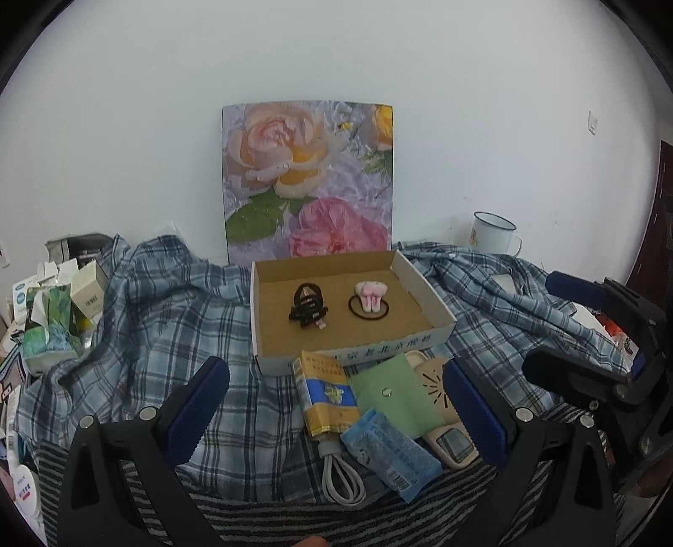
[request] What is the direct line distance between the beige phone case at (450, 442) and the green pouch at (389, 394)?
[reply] Best guess: 0.083 metres.
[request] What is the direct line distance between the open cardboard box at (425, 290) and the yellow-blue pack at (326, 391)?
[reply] Best guess: 0.217 metres.
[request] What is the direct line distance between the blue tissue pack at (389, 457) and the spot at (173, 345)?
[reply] Best guess: 0.261 metres.
